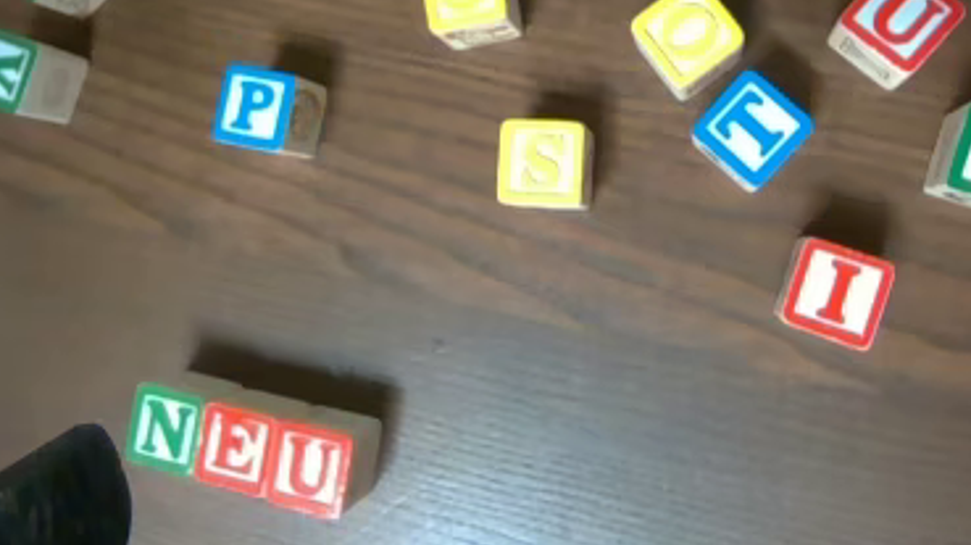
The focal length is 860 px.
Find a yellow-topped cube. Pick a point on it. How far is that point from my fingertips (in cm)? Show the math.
Where the fingertips would meet: pixel (526, 475), depth ≈ 9.5 cm
Yellow-topped cube: pixel (685, 32), depth ≈ 29.7 cm
Ahead = object depth − fingertip depth = 29.7 − 9.5 = 20.2 cm
Right of the fingertips ≈ 5.5 cm
Down from the fingertips ≈ -8.0 cm
Distance = √(ahead² + right² + down²) = √(20.2² + 5.5² + (-8.0)²) = 22.4 cm
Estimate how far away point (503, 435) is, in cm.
32.6
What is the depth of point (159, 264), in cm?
36.2
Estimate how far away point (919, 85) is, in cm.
30.8
